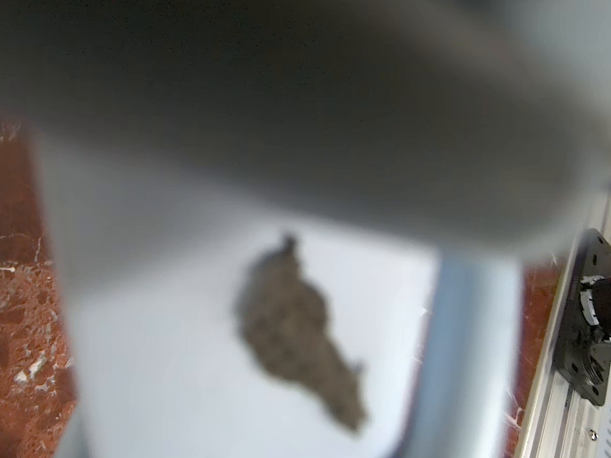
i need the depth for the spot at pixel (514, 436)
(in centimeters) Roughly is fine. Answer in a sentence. The camera is separated from the spot at pixel (514, 436) by 38 cm.
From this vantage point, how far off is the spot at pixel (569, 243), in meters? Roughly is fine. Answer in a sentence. The spot at pixel (569, 243) lies at roughly 0.51 m from the camera.
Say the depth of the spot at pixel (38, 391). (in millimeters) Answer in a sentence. The spot at pixel (38, 391) appears at a camera distance of 184 mm.
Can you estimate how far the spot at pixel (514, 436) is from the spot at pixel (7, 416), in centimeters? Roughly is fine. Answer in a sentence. The spot at pixel (514, 436) lies at a distance from the spot at pixel (7, 416) of about 42 cm.
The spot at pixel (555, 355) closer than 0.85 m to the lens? yes
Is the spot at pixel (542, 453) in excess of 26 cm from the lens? yes
